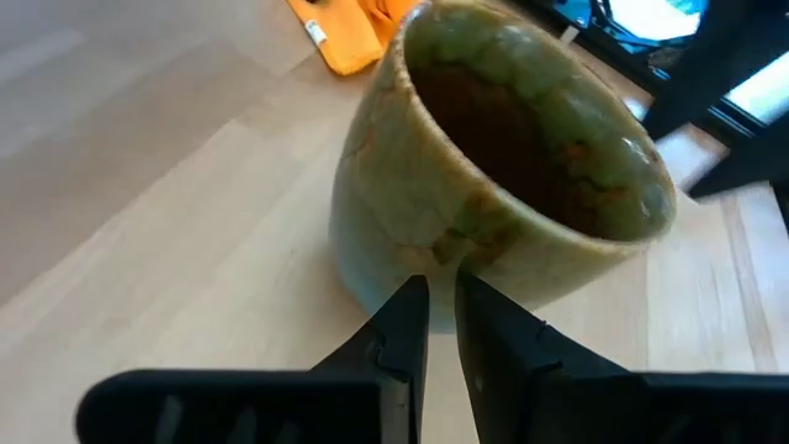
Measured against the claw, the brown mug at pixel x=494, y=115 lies right.
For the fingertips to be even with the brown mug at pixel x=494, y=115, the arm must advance 0.072m.
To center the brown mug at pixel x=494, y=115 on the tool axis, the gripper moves 0.029m to the right and 0.042m up.
